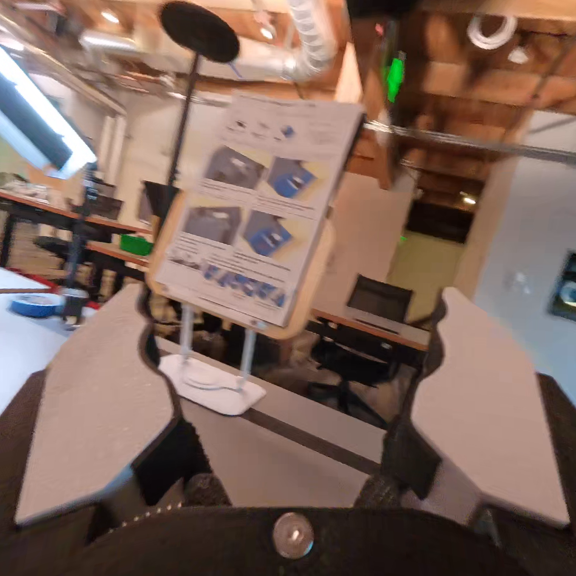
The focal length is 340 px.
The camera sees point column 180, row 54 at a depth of 11.8 ft.
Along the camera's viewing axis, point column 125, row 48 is 12.9 ft out.
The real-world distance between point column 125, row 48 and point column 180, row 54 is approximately 2.7 ft.
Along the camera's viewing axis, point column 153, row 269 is 2.2 ft out.
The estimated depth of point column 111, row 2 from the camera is 13.3 ft.
